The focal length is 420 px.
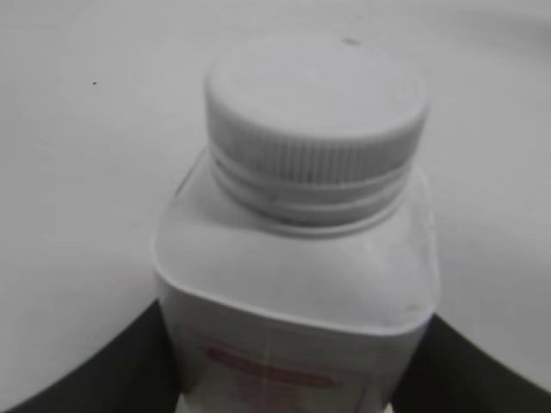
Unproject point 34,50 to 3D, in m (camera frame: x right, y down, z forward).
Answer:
(-0.159, -0.094, 0.283)

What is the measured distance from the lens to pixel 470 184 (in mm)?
236

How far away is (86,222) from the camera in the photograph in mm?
191

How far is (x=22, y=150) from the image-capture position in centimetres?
21.8

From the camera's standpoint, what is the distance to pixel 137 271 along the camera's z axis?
0.577ft

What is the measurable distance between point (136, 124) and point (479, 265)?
193mm

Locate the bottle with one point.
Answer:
(301, 274)

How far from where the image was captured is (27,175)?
206 millimetres

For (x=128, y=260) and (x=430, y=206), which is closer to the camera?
(x=128, y=260)

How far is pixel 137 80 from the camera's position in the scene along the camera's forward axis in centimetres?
27.2

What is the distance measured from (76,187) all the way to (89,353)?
0.085 metres

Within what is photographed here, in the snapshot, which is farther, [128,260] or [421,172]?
[421,172]

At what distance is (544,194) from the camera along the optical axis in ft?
0.777

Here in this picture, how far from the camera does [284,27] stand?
0.349 m

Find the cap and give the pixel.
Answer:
(313, 102)

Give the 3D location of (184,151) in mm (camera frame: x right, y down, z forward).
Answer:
(-49, -22, 230)

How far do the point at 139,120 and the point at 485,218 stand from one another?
0.196m

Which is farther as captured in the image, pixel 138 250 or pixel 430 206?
pixel 430 206

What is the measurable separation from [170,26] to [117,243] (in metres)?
0.207
